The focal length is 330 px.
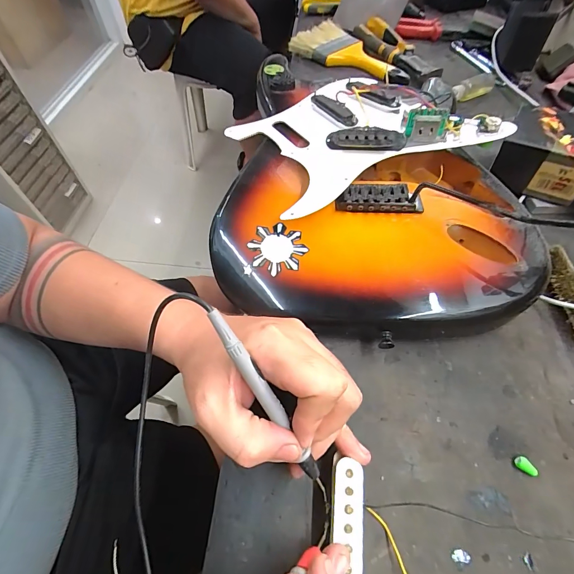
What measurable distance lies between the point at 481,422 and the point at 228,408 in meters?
0.202

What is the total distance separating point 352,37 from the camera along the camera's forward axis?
0.605 meters

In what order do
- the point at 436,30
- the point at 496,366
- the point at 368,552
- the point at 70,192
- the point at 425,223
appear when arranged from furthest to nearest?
the point at 70,192, the point at 436,30, the point at 425,223, the point at 496,366, the point at 368,552

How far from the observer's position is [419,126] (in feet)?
1.121

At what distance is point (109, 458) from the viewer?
0.408 m

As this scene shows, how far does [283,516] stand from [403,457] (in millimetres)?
97

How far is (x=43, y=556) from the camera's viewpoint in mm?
307

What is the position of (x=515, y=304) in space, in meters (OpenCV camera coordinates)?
(0.190, 0.015, 0.274)

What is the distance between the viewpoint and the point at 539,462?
244 millimetres

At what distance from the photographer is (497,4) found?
80.9 cm

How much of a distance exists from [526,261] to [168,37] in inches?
49.70

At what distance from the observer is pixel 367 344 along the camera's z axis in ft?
0.974

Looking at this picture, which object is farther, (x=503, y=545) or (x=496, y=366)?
(x=496, y=366)

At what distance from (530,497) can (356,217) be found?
25.6 cm

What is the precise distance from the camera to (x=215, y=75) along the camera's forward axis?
1082 mm

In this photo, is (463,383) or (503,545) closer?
(503,545)

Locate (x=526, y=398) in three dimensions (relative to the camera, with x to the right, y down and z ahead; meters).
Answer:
(0.197, 0.092, 0.271)

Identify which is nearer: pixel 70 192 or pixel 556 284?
pixel 556 284

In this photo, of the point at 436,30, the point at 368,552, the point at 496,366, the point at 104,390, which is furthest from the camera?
the point at 436,30

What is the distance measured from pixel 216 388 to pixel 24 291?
0.816 feet

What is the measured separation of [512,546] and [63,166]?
1592 millimetres

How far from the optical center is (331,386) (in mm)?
177

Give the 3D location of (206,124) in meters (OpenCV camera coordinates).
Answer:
(-0.420, -0.845, 1.714)
